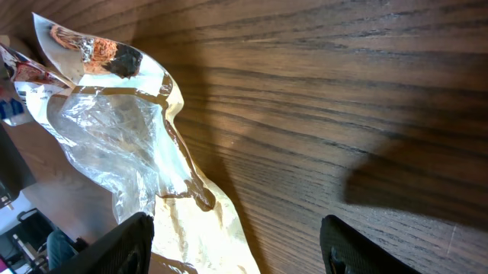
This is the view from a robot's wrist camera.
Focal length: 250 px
left/right distance from the fingertips to the packet near column 105, row 106
A. left 65 mm B. right 65 mm
A
Can you tell how far the packet near column 105, row 106 is from the camera?
A. 61 mm B. 117 mm
B
